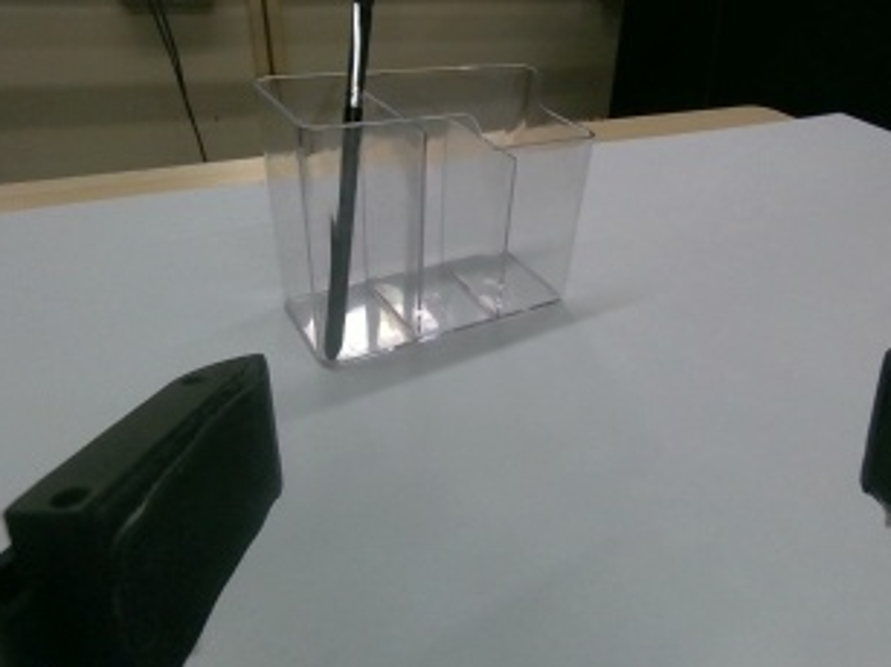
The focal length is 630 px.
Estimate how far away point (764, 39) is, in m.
1.331
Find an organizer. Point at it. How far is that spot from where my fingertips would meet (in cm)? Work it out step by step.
Where the fingertips would meet: pixel (566, 372), depth: about 11.2 cm
Organizer: pixel (471, 155), depth: about 23.8 cm
Ahead = object depth - fingertip depth = 23.8 - 11.2 = 12.6 cm
Right of the fingertips: about -2.4 cm
Down from the fingertips: about -7.5 cm
Distance = sqrt(ahead^2 + right^2 + down^2) = sqrt(12.6^2 + (-2.4)^2 + (-7.5)^2) = 14.9 cm
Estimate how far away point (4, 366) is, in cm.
24.1
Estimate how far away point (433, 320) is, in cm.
27.4
